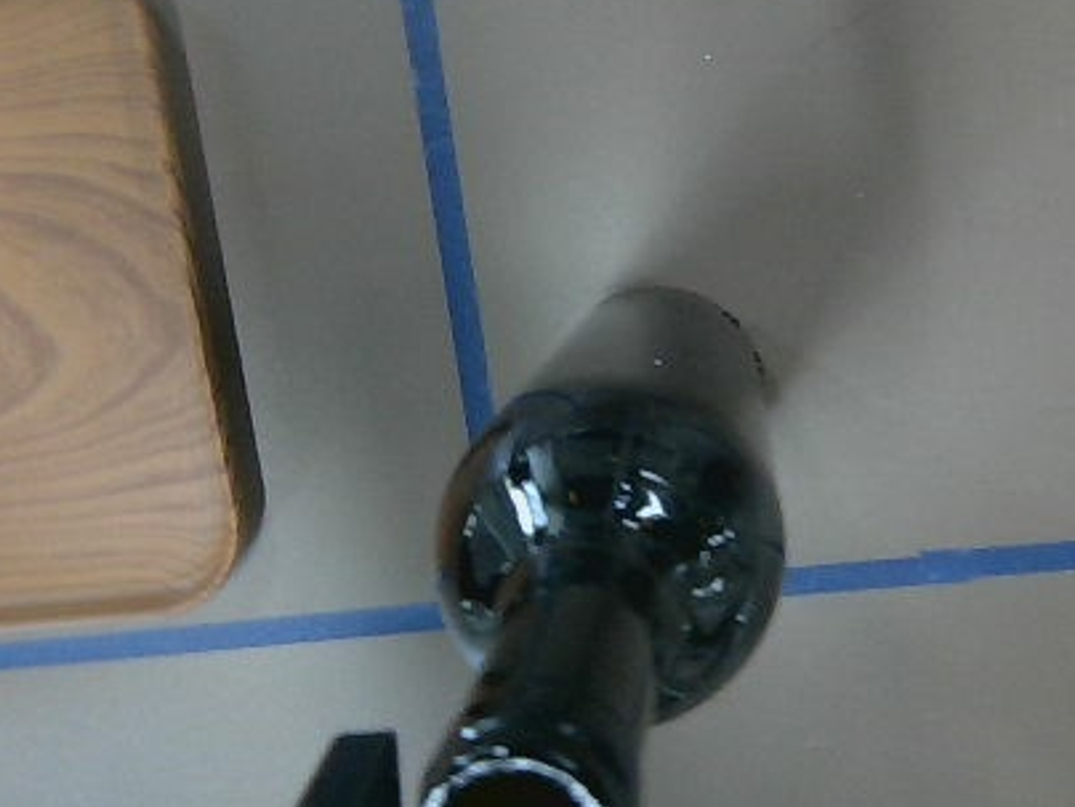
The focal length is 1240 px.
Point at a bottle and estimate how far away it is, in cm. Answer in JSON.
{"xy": [610, 555], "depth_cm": 22.6}
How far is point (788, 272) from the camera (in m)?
0.394
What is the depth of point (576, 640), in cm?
19.4
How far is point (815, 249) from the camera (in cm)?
39.3
